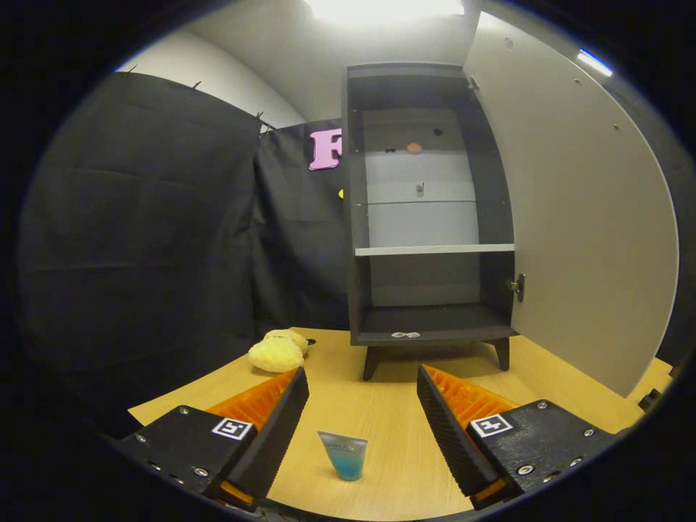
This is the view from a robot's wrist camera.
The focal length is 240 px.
**Question:** At what distance from the camera does the wooden table near (396,405) appear in centimeters? (Use absent if it's out of view.)
**Answer:** 35.0 centimeters

